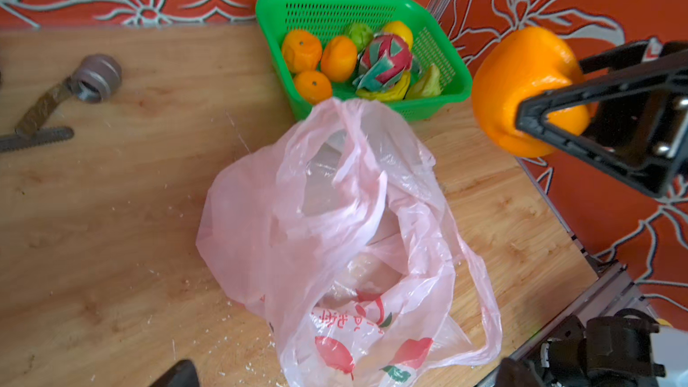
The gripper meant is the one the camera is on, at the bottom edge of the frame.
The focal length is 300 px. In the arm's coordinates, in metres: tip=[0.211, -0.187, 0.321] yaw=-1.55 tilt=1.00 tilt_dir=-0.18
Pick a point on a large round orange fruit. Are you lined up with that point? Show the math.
Large round orange fruit: at (511, 76)
Going straight down, the gripper lands at: (261, 381)
Gap right in the image ≈ 0.101 m
Gap up in the image ≈ 0.145 m
Image right, in the arm's axes = (cos(yaw), sin(yaw)) = (cos(-1.55), sin(-1.55)) = (0.021, -1.000)
Image up, in the arm's axes = (-sin(yaw), cos(yaw)) = (1.000, 0.021)
Move = gap right × image right + gap up × image up = 0.101 × (0.021, -1.000) + 0.145 × (1.000, 0.021) = (0.147, -0.098) m
New position = tip + move = (0.211, -0.187) + (0.147, -0.098) = (0.358, -0.285) m
Distance to move = √(0.147² + (-0.098)²) = 0.177 m
Lined up (within 0.02 m)? 0.177 ≥ 0.02, so no
